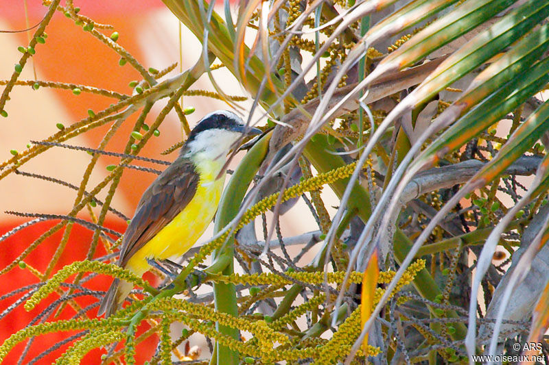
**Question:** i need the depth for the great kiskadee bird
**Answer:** Roughly 0.785 meters.

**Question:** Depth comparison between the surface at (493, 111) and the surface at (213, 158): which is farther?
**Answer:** I think the surface at (213, 158).

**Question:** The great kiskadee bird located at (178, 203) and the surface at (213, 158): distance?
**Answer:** I'd say 0.065 meters.

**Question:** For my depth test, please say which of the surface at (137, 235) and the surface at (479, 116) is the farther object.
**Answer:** I'd go with the surface at (137, 235).

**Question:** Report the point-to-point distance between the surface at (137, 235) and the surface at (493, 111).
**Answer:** 0.413 meters

